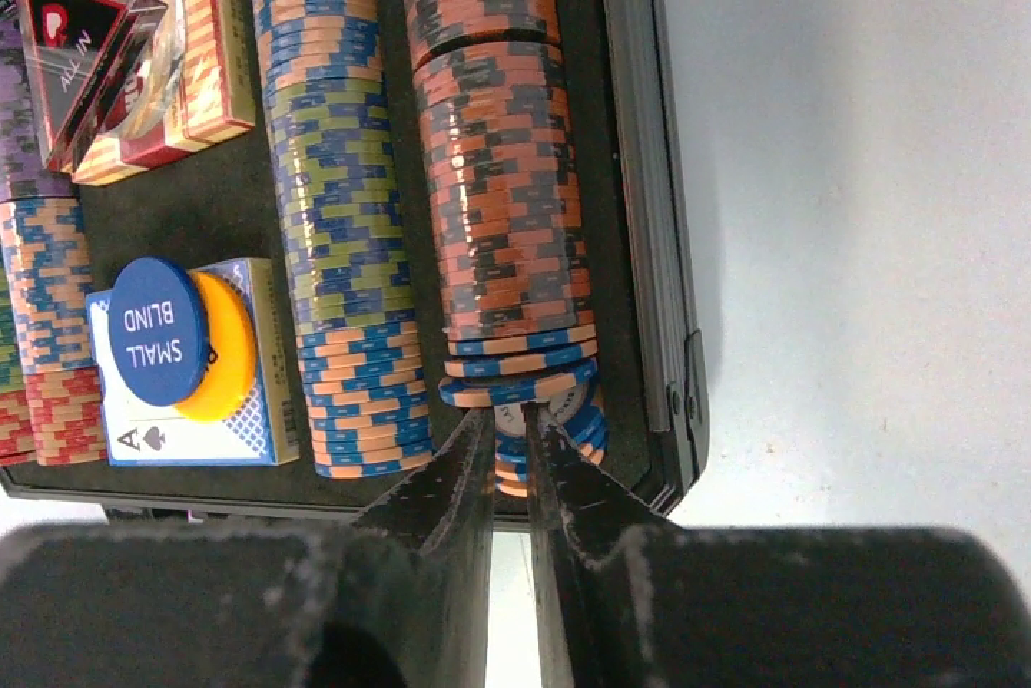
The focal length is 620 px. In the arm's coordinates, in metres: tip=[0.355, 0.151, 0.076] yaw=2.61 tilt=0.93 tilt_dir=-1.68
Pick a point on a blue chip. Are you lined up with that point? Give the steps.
Blue chip: at (159, 316)
Where the gripper would land if lowered straight down: (603, 387)
Offset right in the image ≈ -0.122 m
Offset up in the image ≈ 0.024 m
Image right, in the arm's axes = (cos(yaw), sin(yaw)) = (cos(2.61), sin(2.61)) = (-0.862, 0.507)
Image up, in the arm's axes = (-sin(yaw), cos(yaw)) = (-0.507, -0.862)
Move = offset right · image right + offset up · image up = -0.122 · (-0.862, 0.507) + 0.024 · (-0.507, -0.862) = (0.093, -0.083) m
New position = tip + move = (0.355, 0.151) + (0.093, -0.083) = (0.448, 0.068) m
Length of the move = √(0.093² + (-0.083)²) = 0.125 m
Lined up (within 0.02 m)? 0.125 ≥ 0.02, so no
